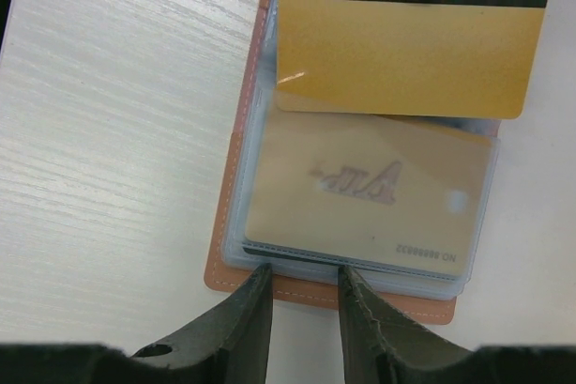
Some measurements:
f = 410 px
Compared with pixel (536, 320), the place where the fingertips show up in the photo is higher.
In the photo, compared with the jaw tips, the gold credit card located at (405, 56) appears higher.
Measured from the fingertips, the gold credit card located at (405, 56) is 8 centimeters away.
